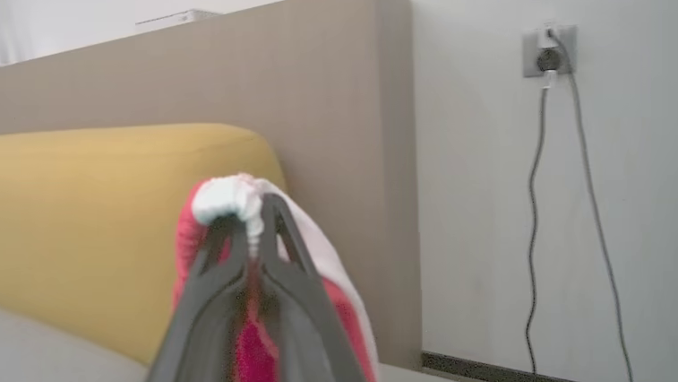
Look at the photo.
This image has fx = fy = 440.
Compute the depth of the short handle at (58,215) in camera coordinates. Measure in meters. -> Not in this picture.
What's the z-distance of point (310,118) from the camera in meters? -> About 0.843m.
